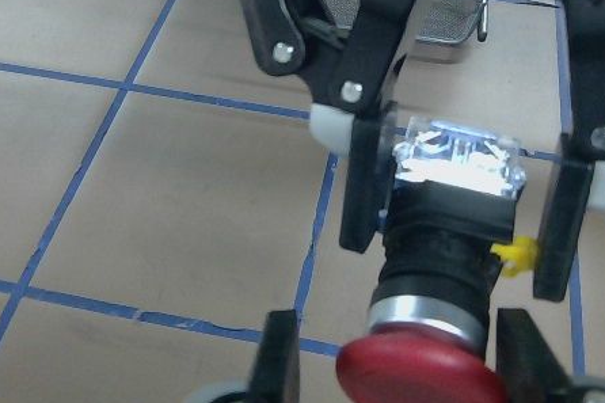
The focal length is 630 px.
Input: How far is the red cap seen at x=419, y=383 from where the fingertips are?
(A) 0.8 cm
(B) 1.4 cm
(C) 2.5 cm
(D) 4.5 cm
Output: (C)
